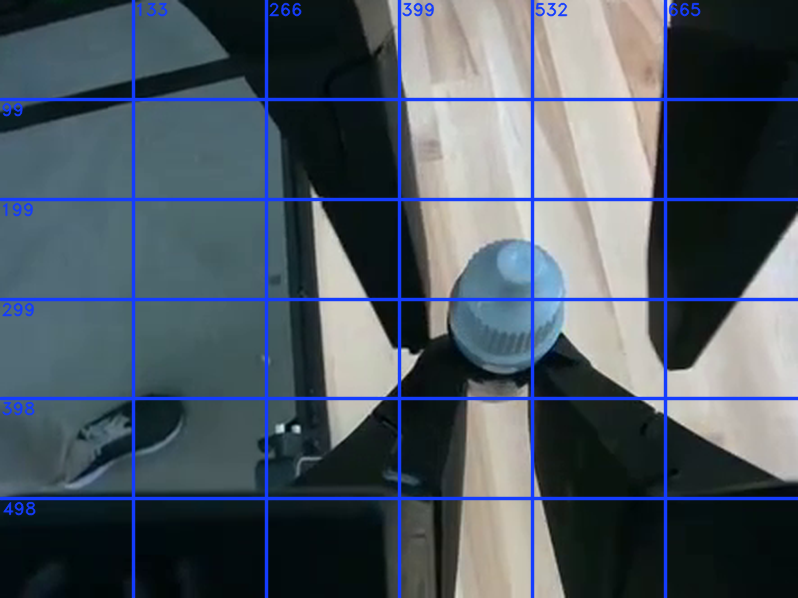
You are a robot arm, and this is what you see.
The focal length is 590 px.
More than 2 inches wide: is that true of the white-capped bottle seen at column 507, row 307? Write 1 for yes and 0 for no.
0

